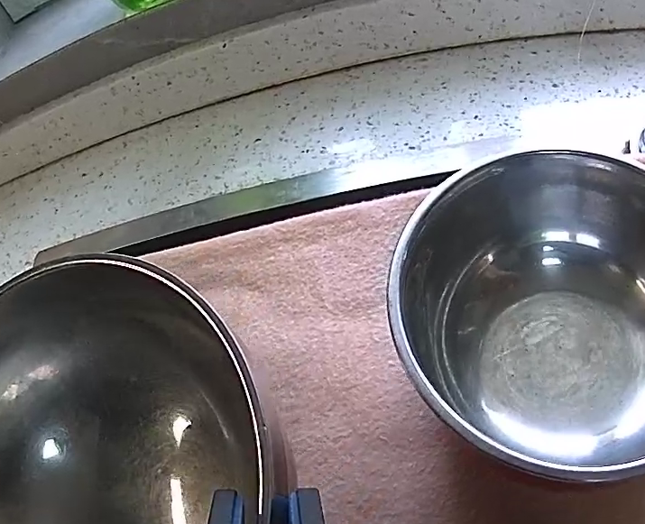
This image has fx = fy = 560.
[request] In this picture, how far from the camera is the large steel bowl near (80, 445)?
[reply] 16.4 cm.
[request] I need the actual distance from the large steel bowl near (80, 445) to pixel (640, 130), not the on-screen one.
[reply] 32.7 cm.
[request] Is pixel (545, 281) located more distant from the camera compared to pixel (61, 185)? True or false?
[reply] False.
